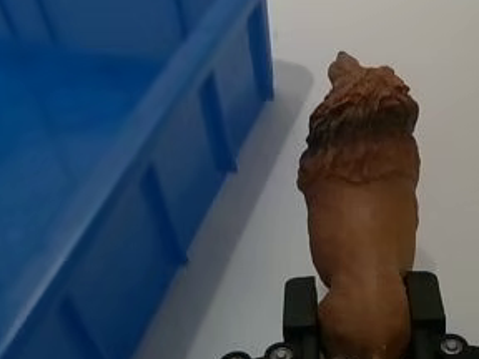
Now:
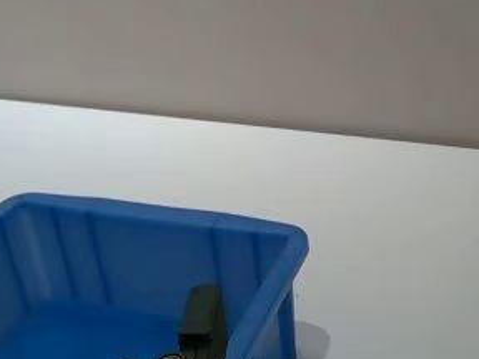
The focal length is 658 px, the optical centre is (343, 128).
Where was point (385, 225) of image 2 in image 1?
out of view
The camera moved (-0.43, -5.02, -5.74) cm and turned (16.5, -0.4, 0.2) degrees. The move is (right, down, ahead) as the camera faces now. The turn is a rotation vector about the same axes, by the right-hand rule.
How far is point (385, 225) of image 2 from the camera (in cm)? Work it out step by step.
Match in image 1: out of view, so can't triangulate
Depth by eye: about 45.2 cm
